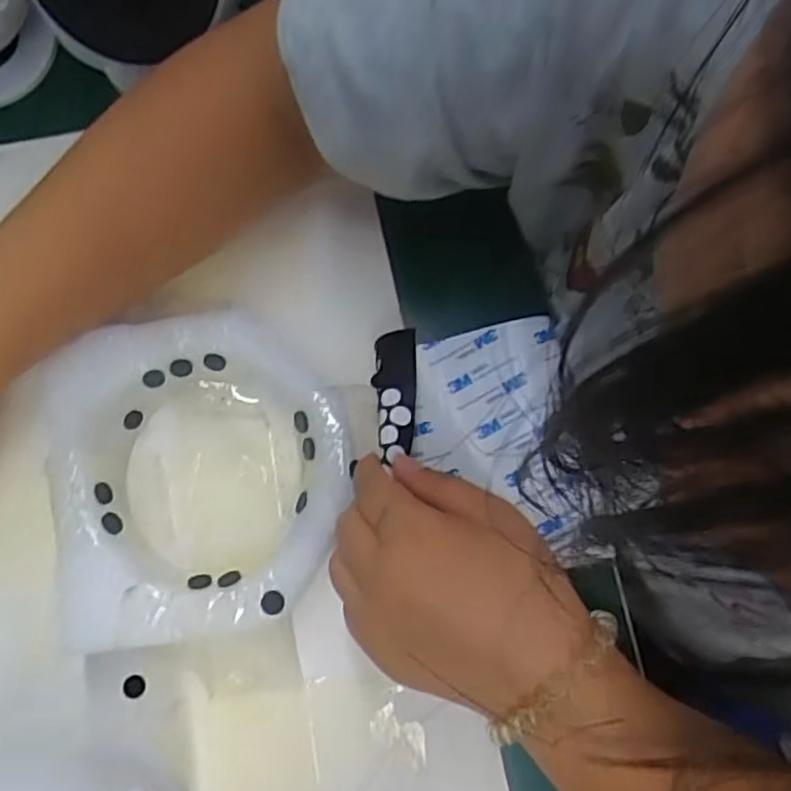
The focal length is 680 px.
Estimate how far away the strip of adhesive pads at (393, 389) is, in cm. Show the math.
Opposite edges: (391, 332), (391, 465)
Actual size ≈ 6.3 cm
Apparent size = 465 - 332 = 133 px
Depth = focal length · actual size / apparent size = 680 · 6.3 / 133 = 32.2 cm
